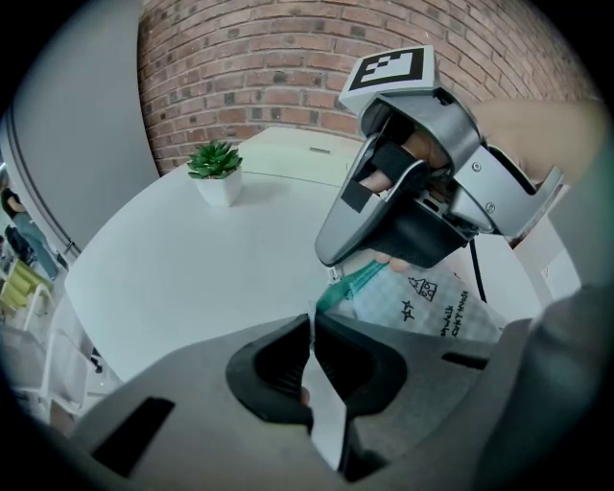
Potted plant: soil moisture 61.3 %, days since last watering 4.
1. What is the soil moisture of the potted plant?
The potted plant's soil moisture is 61.3 %.
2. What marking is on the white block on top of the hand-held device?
A black and white square marker
3. In the actual world, the teal zipper at pixel [354, 285] is how far from the spot at pixel [229, 141]?
roughly 61.2 cm
4. At what distance from the camera does the spot at pixel [229, 141] appear?
roughly 42.7 cm
5. Tell me how far into the scene the teal zipper at pixel [354, 285] sits, measured from the camera.
roughly 11.7 cm
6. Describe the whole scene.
A white table with rounded edges stands near a brick wall, with a small green plant in a white pot on it. A person's hand works a second grey and black gripper device over a pale pouch with a teal edge, close to the gripper in the foreground. Chairs and a person can be seen in the background on the left.
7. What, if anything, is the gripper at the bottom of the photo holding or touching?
Its black jaws are closed at the teal edge of a pale, patterned pouch.
